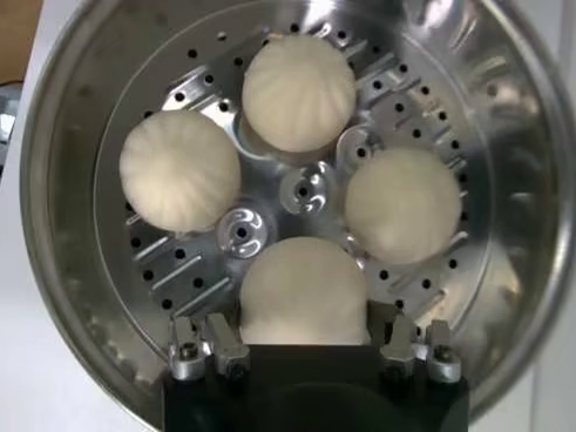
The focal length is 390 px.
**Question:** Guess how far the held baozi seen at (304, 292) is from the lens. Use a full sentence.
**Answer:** Relative to the camera, the held baozi seen at (304, 292) sits at a depth of 21.8 centimeters.

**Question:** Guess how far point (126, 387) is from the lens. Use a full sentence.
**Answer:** Relative to the camera, point (126, 387) sits at a depth of 19.9 centimeters.

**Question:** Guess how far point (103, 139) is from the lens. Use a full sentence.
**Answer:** Relative to the camera, point (103, 139) sits at a depth of 25.1 centimeters.

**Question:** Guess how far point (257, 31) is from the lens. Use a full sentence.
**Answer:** Relative to the camera, point (257, 31) sits at a depth of 27.9 centimeters.

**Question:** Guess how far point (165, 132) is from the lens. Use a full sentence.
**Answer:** Relative to the camera, point (165, 132) sits at a depth of 21.8 centimeters.

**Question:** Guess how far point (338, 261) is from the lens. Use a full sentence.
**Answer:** Relative to the camera, point (338, 261) sits at a depth of 22.9 centimeters.

